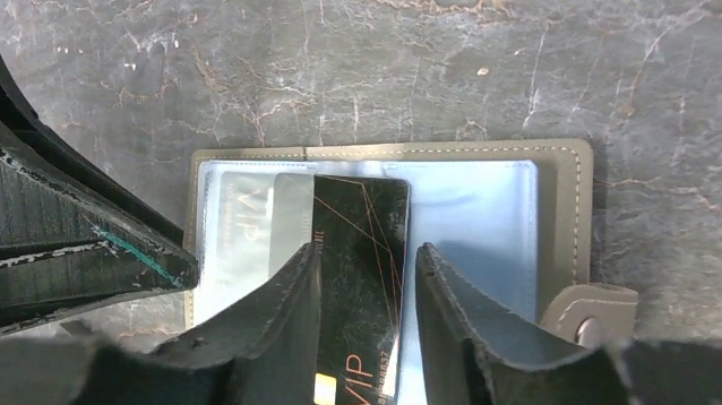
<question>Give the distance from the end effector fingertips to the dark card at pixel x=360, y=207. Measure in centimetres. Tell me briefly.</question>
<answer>About 1.9 centimeters.</answer>
